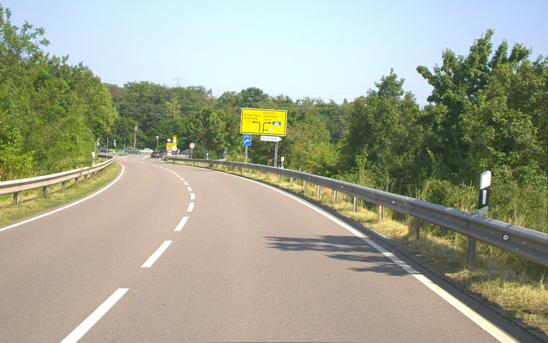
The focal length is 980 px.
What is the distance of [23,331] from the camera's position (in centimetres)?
823

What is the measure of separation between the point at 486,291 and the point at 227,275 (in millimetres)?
3174

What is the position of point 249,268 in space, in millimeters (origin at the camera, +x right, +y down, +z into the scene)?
(-297, 1296, 12664)

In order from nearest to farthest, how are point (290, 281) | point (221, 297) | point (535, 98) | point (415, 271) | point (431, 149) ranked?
point (221, 297)
point (290, 281)
point (415, 271)
point (535, 98)
point (431, 149)

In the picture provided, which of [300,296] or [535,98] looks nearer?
[300,296]

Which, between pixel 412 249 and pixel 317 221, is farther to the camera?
pixel 317 221

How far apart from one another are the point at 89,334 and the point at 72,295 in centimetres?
219

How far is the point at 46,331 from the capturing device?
8.25m

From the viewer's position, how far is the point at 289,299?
33.5 ft

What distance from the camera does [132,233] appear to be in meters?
17.7

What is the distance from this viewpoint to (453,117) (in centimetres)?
3029

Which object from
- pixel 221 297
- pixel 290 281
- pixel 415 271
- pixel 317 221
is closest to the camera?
pixel 221 297

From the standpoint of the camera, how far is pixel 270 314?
9.11m

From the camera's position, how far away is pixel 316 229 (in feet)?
61.9

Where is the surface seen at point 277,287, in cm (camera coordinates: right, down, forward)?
(6, 132, 1095)

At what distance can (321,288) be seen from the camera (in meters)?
10.9

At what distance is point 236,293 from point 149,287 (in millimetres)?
1096

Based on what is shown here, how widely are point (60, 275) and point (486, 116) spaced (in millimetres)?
18897

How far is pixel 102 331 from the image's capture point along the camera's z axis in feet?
26.9

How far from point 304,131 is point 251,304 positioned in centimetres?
6452

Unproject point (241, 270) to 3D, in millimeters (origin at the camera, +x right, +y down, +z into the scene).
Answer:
(-395, 1295, 12409)

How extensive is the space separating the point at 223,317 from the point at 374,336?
1565mm

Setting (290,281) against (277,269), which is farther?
(277,269)
